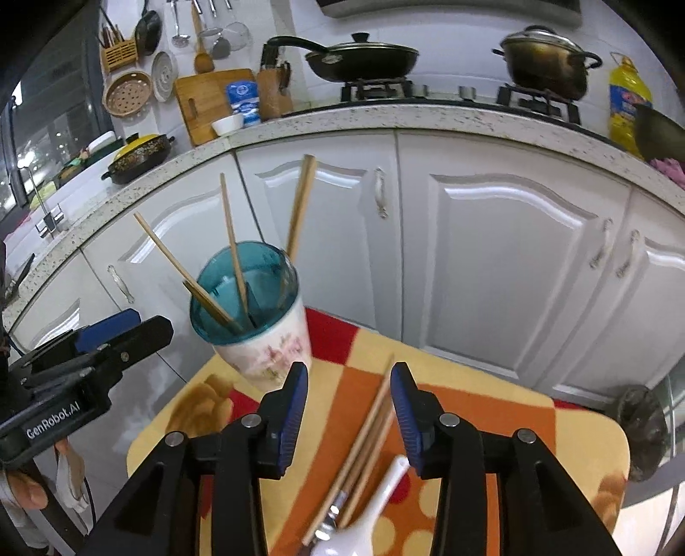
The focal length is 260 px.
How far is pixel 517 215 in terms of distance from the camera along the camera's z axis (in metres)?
0.372

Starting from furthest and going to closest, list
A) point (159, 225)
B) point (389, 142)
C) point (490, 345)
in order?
point (490, 345), point (159, 225), point (389, 142)

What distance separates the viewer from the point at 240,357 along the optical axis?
0.750 ft

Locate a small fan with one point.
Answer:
[642, 432]

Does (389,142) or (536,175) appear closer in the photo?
(536,175)

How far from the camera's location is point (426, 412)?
0.275ft

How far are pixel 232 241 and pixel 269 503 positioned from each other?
0.283 m

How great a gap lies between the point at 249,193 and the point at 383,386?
65.1 cm

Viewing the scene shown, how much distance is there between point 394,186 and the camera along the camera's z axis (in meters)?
0.466

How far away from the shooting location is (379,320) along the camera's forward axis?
30.70 inches

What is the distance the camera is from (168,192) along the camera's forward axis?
46.7cm

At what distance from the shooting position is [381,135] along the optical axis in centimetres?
40.2

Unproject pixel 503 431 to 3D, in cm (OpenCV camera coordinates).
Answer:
(16.6, 13.4, 21.7)

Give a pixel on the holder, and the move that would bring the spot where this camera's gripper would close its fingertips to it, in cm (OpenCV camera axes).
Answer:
(266,338), offset (-7.0, -0.6, 9.4)

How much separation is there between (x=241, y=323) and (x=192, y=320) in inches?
2.63

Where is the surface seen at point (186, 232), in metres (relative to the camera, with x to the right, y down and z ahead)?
(-0.393, -0.175, 0.553)

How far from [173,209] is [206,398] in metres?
0.455

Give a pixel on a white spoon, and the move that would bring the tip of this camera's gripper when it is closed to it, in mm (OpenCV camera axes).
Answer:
(377,492), offset (29, 139, 69)

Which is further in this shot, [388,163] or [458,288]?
[458,288]

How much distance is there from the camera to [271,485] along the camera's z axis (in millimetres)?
216
